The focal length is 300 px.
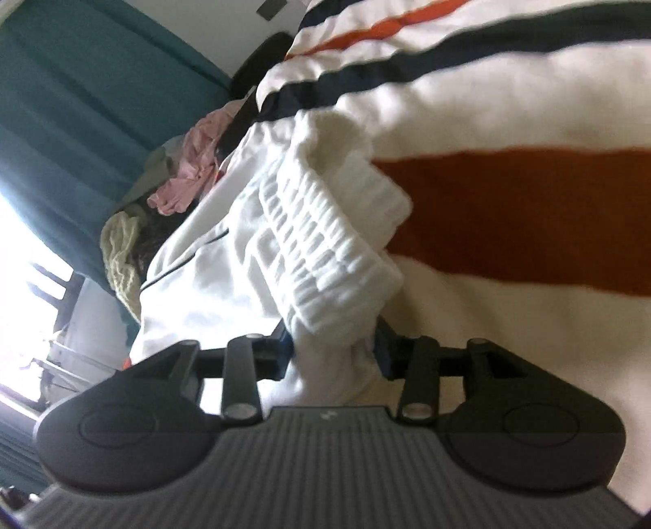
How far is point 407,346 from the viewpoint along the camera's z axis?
0.096m

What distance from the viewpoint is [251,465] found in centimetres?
4.2

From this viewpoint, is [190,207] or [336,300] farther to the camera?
[190,207]

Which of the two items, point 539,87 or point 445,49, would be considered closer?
point 539,87

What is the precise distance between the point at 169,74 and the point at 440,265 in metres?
1.914

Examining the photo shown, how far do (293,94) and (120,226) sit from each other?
113.7 centimetres

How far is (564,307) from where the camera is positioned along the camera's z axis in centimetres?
10.5

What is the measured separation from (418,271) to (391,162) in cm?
10.9

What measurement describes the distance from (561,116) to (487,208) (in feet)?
0.284

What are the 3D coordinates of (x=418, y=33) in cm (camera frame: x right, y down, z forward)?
(12.2, -31.1, 33.1)

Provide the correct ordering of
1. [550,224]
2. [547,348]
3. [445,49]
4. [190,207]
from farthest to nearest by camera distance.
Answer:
1. [190,207]
2. [445,49]
3. [550,224]
4. [547,348]

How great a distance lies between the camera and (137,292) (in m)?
1.049

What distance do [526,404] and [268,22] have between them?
161.6cm

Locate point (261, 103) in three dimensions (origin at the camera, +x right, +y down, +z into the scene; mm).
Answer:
(-149, -320, 572)

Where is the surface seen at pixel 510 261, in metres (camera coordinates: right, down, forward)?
(0.091, 0.004, 0.135)

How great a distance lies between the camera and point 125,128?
127.0 cm

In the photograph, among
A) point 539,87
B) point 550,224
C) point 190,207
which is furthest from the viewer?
point 190,207

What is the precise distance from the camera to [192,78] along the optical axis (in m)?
1.470

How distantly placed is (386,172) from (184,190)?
1.064 meters

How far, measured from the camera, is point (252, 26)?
1168mm

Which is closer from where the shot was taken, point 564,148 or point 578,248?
point 578,248

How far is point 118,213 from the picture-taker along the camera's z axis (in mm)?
1172

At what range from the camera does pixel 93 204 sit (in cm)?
118.5
